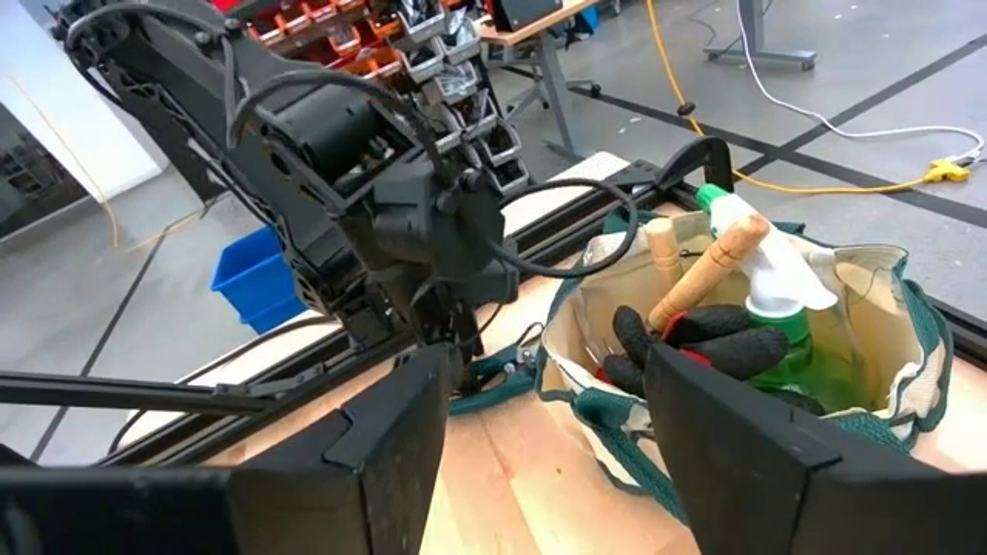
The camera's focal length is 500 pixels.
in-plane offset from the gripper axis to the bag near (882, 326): 168 mm right, 44 mm down
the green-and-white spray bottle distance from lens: 276 mm
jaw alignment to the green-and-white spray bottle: 167 mm right, 90 mm down
